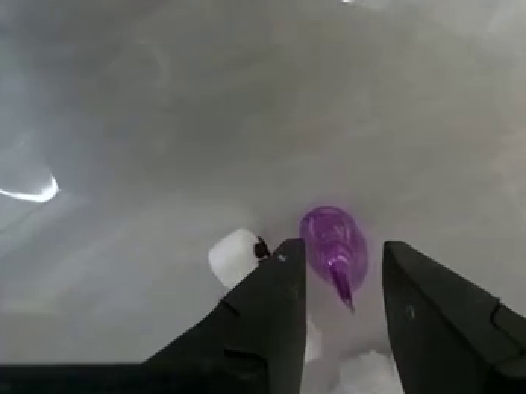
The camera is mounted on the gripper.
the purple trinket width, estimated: 15 mm
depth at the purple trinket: 121 mm
